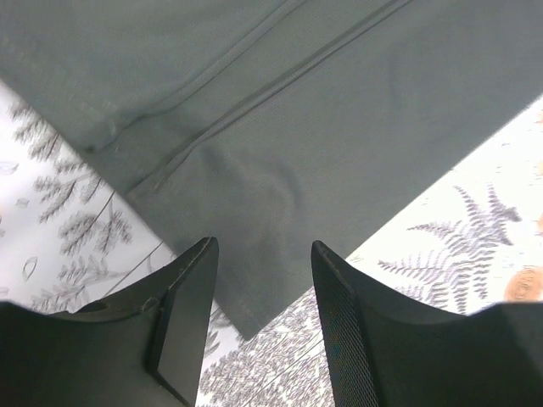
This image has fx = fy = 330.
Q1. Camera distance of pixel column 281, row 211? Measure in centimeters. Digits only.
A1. 19.1

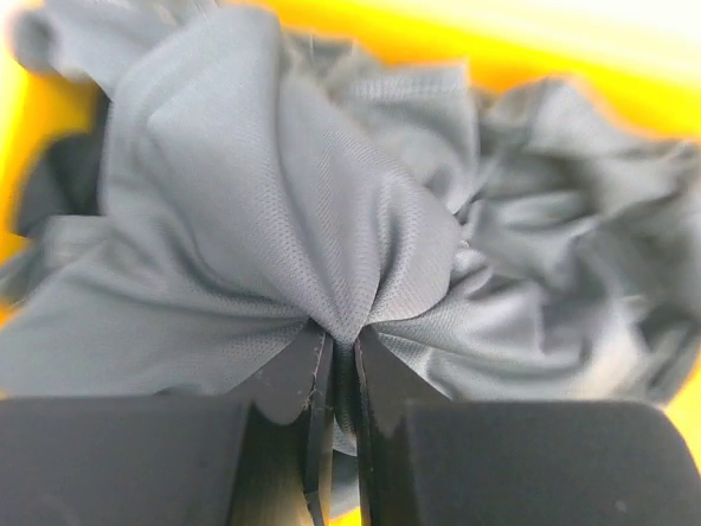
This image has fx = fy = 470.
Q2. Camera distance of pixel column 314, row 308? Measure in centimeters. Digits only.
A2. 11.6

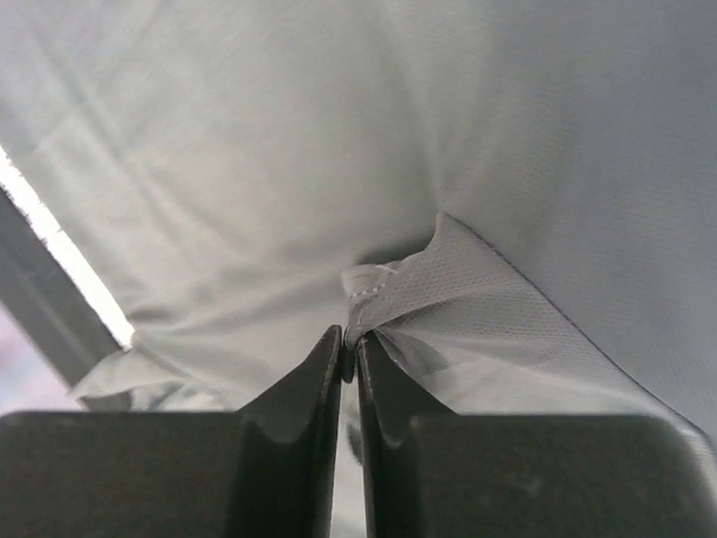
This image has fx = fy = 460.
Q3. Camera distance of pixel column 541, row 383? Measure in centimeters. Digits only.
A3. 17.2

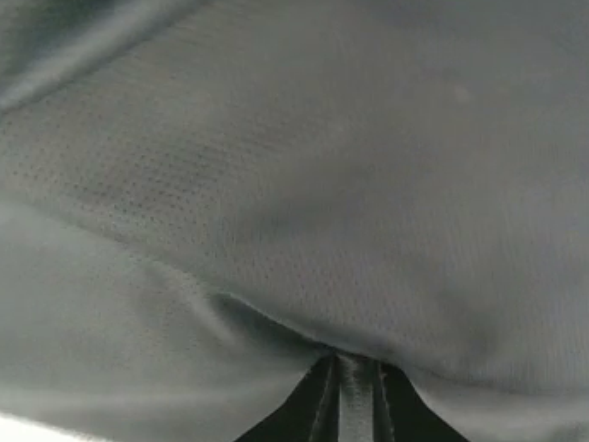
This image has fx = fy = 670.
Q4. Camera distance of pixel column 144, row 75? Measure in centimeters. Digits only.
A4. 11.4

